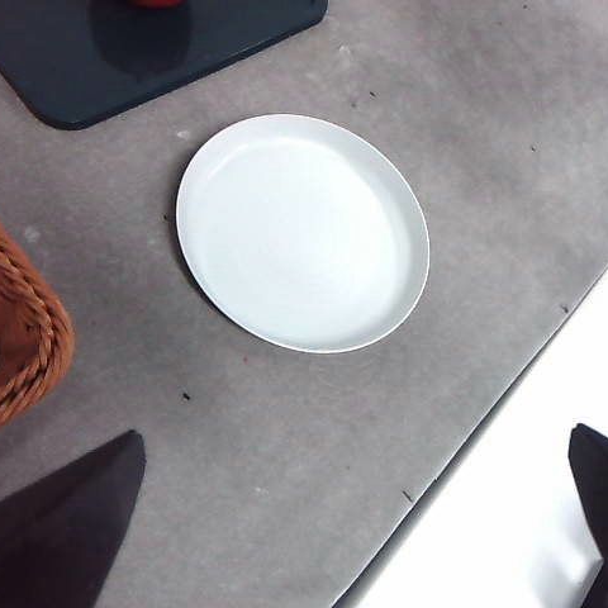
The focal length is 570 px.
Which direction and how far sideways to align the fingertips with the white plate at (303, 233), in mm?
left 42 mm
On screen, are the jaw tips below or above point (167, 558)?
above
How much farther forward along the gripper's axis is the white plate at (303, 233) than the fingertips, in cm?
around 31.1 cm
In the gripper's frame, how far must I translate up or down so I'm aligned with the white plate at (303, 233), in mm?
down 28 mm
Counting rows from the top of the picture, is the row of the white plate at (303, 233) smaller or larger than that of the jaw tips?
smaller
